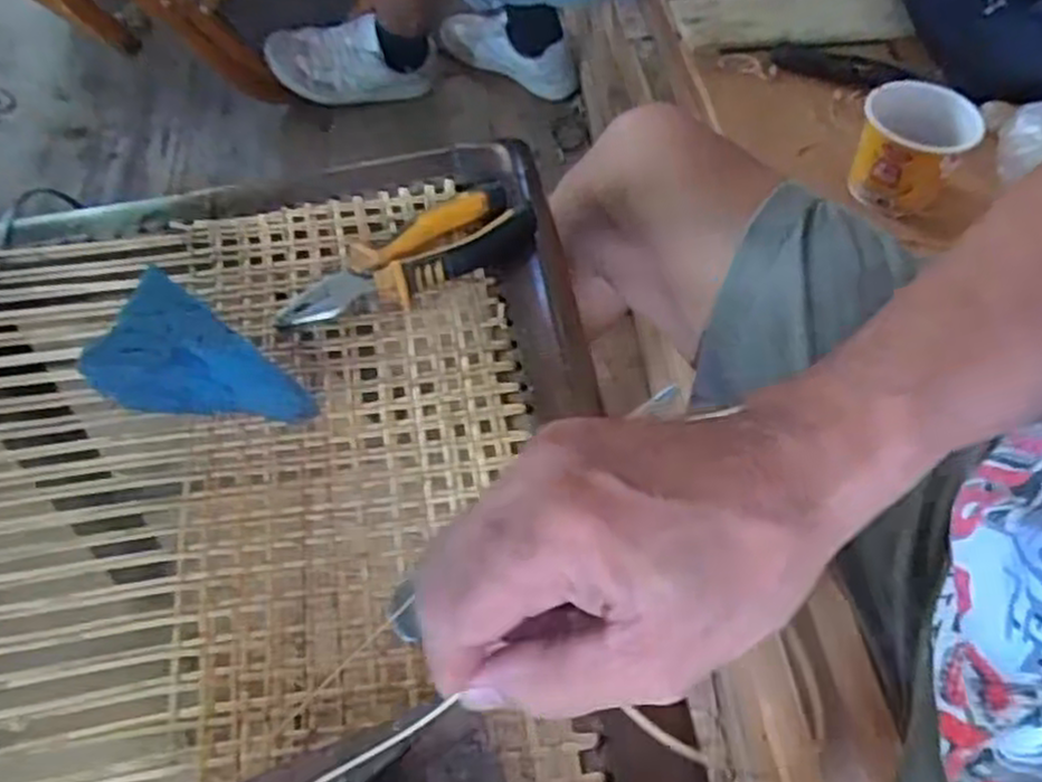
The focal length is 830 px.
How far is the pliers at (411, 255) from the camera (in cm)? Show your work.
Opposite edges: (274, 323), (533, 210)
Actual size parallel to the image plane ~ 16.6 cm
Size in the image = sqrt((533 - 274)**2 + (323 - 210)**2) = 283 px
Depth = focal length * actual size / size in the image = 830 * 16.6 / 283 = 48.7 cm
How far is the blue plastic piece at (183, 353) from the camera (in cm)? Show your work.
Opposite edges: (139, 281), (314, 416)
Actual size parallel to the image plane ~ 11.2 cm
Size in the image = sqrt((314 - 139)**2 + (416 - 281)**2) = 221 px
Depth = focal length * actual size / size in the image = 830 * 11.2 / 221 = 42.1 cm
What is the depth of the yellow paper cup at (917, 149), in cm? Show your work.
Opposite edges: (859, 138), (984, 138)
Actual size parallel to the image plane ~ 10.8 cm
Size in the image = 984 - 859 = 125 px
Depth = focal length * actual size / size in the image = 830 * 10.8 / 125 = 71.7 cm
